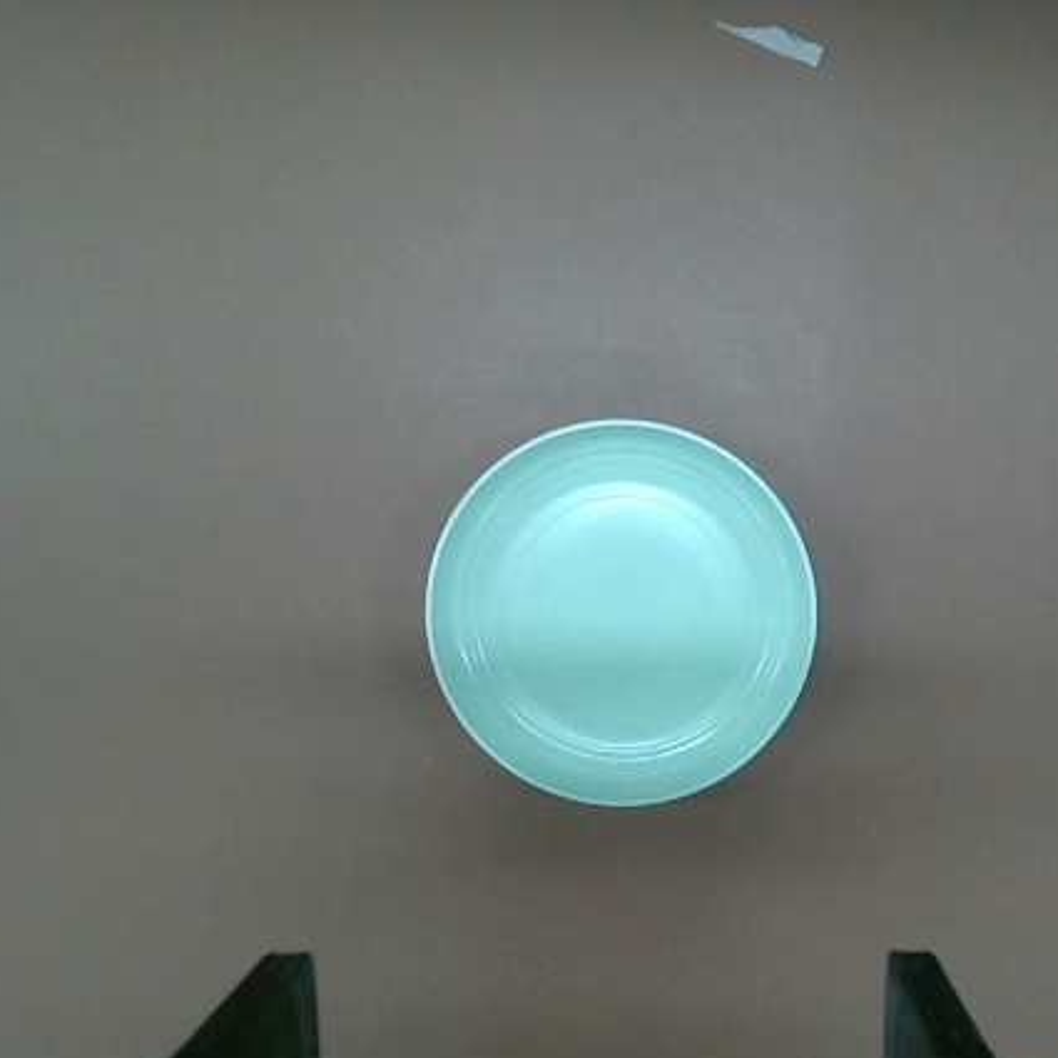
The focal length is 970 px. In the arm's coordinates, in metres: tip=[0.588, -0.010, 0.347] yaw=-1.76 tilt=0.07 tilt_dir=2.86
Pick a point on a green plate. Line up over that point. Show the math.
Green plate: at (621, 596)
Going straight down, the gripper lands at: (649, 623)
Offset right in the image ≈ -0.014 m
Offset up in the image ≈ 0.015 m
Image right, in the arm's axes = (cos(yaw), sin(yaw)) = (cos(-1.76), sin(-1.76)) = (-0.188, -0.982)
Image up, in the arm's axes = (-sin(yaw), cos(yaw)) = (0.982, -0.188)
Move = offset right · image right + offset up · image up = -0.014 · (-0.188, -0.982) + 0.015 · (0.982, -0.188) = (0.017, 0.011) m
Target = tip + move = (0.588, -0.010) + (0.017, 0.011) = (0.605, 0.001) m
Distance to move = √(0.017² + 0.011²) = 0.02025 m
Already lined up (within 0.02 m)? 0.02025 ≥ 0.02, so no
